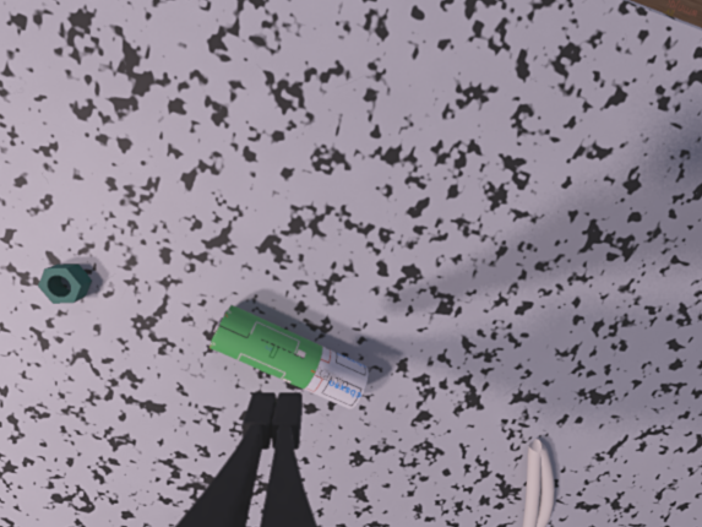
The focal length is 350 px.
(1) What is the distance between the camera and the battery seen at <289, 357>?
Solution: 15.0 cm
(2) The nut seen at <58, 287> closer than 30 cm to the lens? (Y/N)
Solution: Y
(3) Can you tell if point <664, 86> is more than 10 cm away from the camera? (Y/N)
Solution: Y
(4) In terms of distance from the camera, does point <65, 494> exceed point <300, 364>? (Y/N)
Solution: Y
